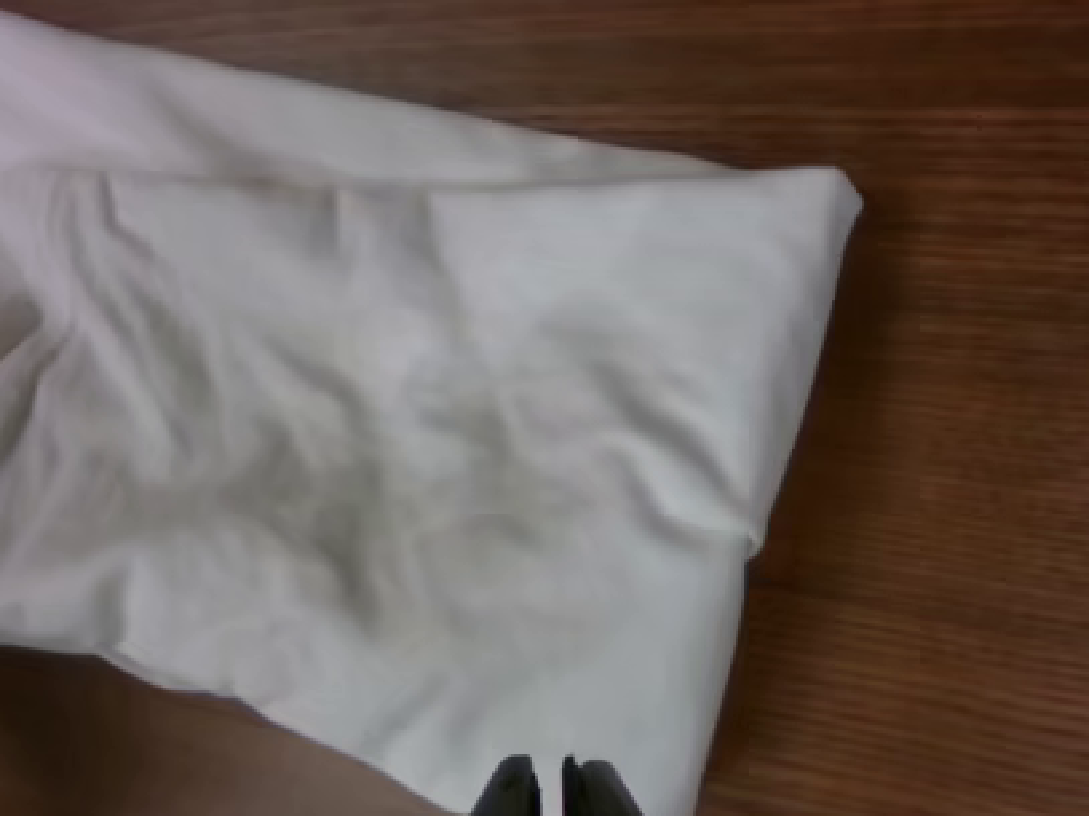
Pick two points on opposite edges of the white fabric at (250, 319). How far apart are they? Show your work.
Actual size ~ 16.4 cm
Edges: (180, 685), (296, 81)
Size in pixels = sqrt((296 - 180)**2 + (685 - 81)**2) = 615 px
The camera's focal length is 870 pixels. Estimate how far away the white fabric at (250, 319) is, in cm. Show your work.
Distance from the camera = focal length * actual size / size in pixels = 870 * 16.4 / 615 = 23.2 cm
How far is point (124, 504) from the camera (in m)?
0.24
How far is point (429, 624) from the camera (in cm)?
21.6
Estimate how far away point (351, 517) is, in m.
0.22
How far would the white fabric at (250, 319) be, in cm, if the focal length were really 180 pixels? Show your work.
Distance from the camera = focal length * actual size / size in pixels = 180 * 16.4 / 615 = 4.8 cm
